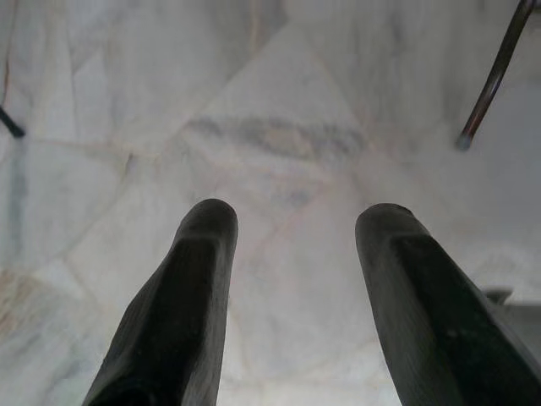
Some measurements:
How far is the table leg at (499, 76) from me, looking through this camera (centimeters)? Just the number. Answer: 55.2
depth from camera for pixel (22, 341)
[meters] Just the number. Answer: 0.743
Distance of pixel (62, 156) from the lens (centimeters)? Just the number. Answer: 81.6
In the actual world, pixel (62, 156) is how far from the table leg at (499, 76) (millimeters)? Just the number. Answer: 910
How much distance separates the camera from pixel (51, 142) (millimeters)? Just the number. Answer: 828
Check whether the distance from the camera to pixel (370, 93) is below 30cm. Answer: No.
